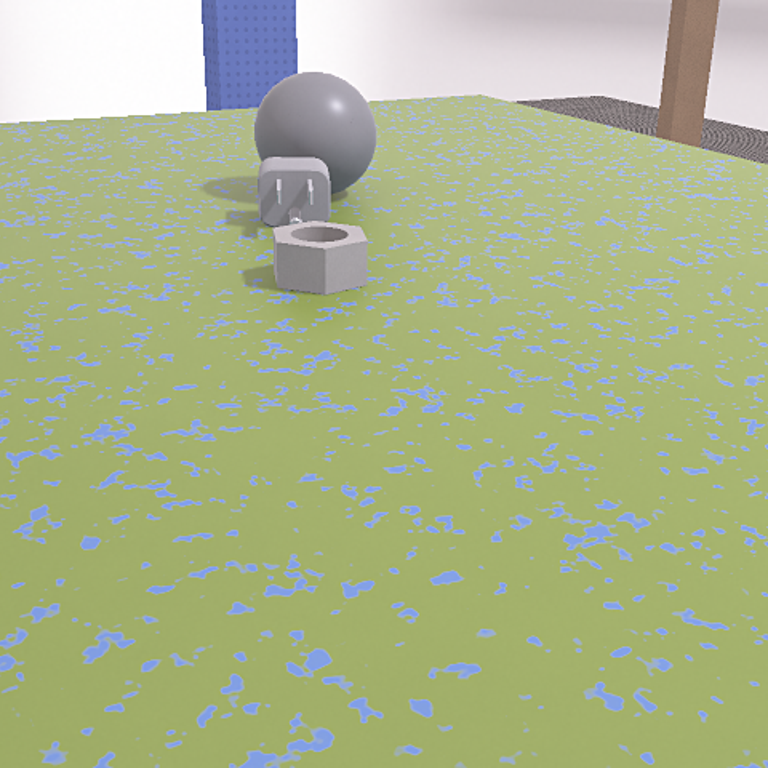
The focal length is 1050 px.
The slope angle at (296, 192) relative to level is 90 deg.
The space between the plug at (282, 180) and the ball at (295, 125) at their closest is 9 mm.
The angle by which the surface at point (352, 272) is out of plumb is 0 deg.
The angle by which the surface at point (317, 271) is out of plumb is 0 deg.
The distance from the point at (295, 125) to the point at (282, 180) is 39 mm.
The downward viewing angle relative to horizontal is 24 deg.
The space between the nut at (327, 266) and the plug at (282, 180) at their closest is 32 mm.
